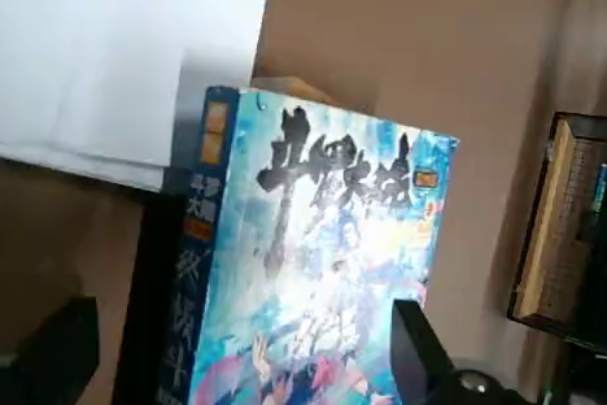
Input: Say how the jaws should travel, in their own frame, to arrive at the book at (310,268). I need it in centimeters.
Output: 2.1 cm right, 0.4 cm up, 2.3 cm forward
